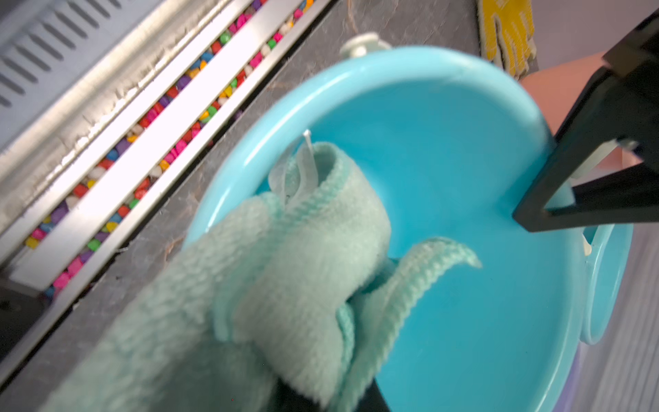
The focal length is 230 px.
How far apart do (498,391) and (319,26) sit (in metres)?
0.323

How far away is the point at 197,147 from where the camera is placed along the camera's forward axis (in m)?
0.208

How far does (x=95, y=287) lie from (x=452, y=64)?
0.931 ft

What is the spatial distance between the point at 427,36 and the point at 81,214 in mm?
433

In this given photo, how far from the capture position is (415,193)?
0.581 feet

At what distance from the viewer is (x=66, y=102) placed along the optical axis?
0.540ft

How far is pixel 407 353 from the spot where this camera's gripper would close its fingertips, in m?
0.097

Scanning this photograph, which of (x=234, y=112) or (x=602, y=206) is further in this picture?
(x=234, y=112)

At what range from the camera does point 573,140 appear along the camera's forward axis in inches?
4.03

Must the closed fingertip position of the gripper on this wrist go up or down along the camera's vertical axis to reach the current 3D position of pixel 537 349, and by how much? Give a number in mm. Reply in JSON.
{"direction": "down", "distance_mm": 29}

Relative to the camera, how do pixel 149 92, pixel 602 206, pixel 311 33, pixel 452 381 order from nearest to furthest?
1. pixel 602 206
2. pixel 452 381
3. pixel 149 92
4. pixel 311 33

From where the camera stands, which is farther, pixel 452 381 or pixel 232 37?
pixel 232 37

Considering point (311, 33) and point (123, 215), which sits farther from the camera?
point (311, 33)

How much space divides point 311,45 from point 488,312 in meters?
0.275

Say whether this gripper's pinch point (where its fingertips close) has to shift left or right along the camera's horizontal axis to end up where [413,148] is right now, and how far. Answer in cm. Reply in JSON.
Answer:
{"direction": "right", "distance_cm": 4.9}

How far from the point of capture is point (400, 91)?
0.344 ft

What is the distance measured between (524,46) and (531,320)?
20.63 inches

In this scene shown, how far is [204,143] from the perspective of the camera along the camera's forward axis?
8.29 inches

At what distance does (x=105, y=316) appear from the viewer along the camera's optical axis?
0.190 m

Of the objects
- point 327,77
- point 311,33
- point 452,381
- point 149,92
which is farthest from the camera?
point 311,33

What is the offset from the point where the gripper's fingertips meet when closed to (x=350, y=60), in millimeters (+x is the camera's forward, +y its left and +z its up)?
(-4, -3, 102)

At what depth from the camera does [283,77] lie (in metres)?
0.240

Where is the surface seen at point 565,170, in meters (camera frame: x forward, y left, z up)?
(0.110, -0.112, 0.014)

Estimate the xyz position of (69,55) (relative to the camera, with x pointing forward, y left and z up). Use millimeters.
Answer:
(162, 184, 96)

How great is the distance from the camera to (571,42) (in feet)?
1.592

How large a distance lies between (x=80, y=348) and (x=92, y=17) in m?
0.235

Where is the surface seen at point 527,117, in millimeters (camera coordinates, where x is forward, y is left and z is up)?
(116, -100, 39)
